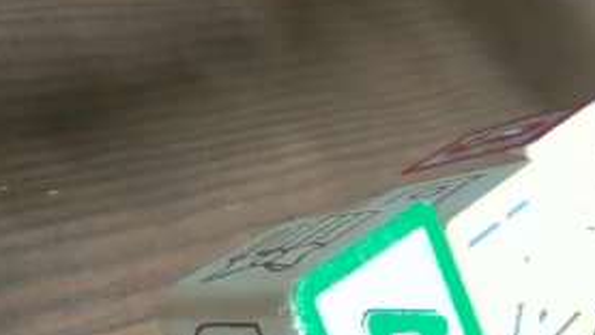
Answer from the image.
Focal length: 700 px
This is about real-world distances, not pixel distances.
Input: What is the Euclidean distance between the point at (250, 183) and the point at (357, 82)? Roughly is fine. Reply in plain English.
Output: As the crow flies, the point at (250, 183) to the point at (357, 82) is 7 cm.
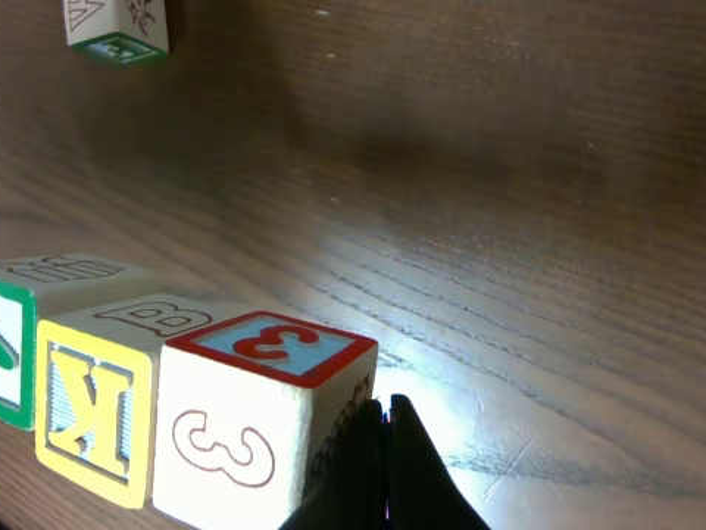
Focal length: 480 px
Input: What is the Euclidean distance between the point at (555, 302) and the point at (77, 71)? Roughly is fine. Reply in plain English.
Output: As the crow flies, the point at (555, 302) to the point at (77, 71) is 26 cm.
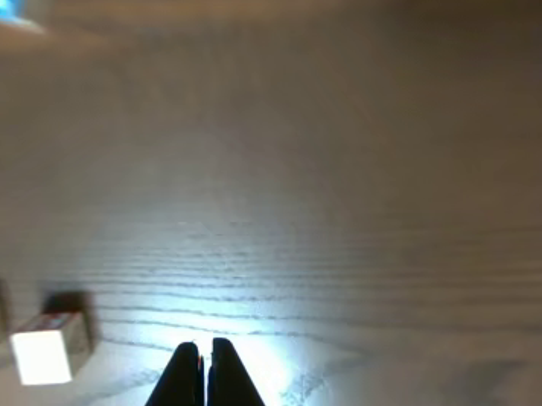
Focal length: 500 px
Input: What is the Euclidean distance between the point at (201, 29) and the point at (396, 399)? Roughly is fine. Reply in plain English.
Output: As the crow flies, the point at (201, 29) to the point at (396, 399) is 22 cm.
